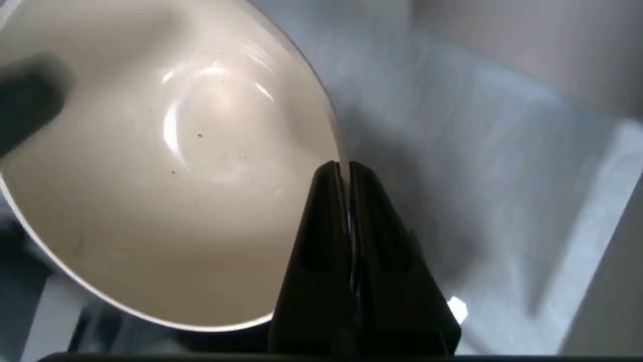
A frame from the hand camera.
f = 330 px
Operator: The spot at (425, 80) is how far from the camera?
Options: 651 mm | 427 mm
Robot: 651 mm
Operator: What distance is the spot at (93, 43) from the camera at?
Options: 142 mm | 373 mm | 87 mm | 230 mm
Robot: 142 mm
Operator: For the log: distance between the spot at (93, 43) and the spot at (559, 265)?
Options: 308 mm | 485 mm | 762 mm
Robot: 762 mm
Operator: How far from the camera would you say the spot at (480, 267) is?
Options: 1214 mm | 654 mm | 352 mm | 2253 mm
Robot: 654 mm
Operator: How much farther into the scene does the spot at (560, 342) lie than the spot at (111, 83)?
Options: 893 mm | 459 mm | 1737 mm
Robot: 459 mm
